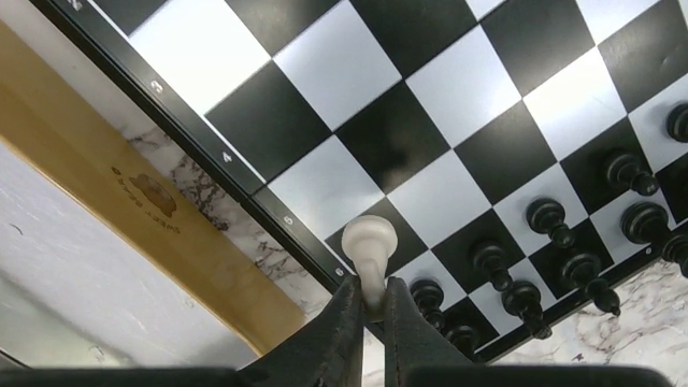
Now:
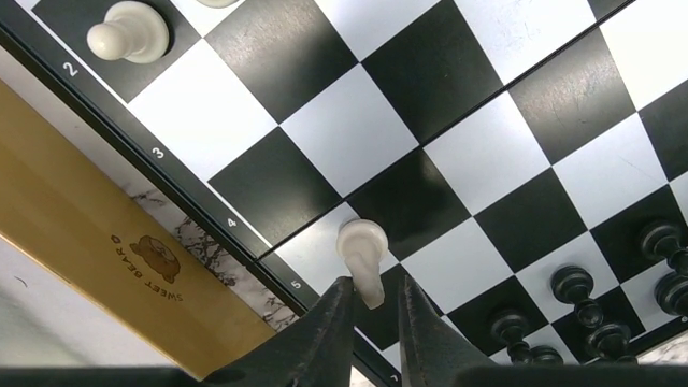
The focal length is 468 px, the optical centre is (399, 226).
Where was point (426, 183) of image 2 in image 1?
[408, 116]
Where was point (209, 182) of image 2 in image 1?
[205, 116]
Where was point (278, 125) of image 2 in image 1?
[272, 58]
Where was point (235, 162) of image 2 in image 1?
[231, 96]
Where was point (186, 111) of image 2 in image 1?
[184, 44]
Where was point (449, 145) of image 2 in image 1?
[429, 78]
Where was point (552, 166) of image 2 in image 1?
[522, 98]
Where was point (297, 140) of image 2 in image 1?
[289, 74]
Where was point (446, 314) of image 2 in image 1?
[431, 250]
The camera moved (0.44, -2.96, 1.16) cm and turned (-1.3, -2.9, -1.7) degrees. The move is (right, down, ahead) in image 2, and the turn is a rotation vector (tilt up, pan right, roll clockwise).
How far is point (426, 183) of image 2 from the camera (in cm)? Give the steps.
In image 1: (408, 116)
Lens distortion: small
Without the rotation = (408, 116) rotated by (1.3, 2.9, 1.7) degrees = (435, 105)
Shift in y = 105 - 183 = -78 px
Pixels from centre = 105 - 226 = -121 px
Depth = (focal length · move down - pixels from centre · move ahead) / shift = (468 · (-2.96) - (-121) · 1.16) / (-78) = (-1385.28 - (-140.36)) / (-78) = -1244.92 / (-78) = 16.0 cm
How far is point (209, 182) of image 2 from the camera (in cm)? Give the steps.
In image 1: (205, 116)
Lens distortion: small
Without the rotation = (205, 116) rotated by (1.3, 2.9, 1.7) degrees = (235, 102)
Shift in y = 102 - 182 = -80 px
Pixels from centre = 102 - 226 = -124 px
Depth = (focal length · move down - pixels from centre · move ahead) / shift = (468 · (-2.96) - (-124) · 1.16) / (-80) = (-1385.28 - (-143.84)) / (-80) = -1241.44 / (-80) = 15.5 cm
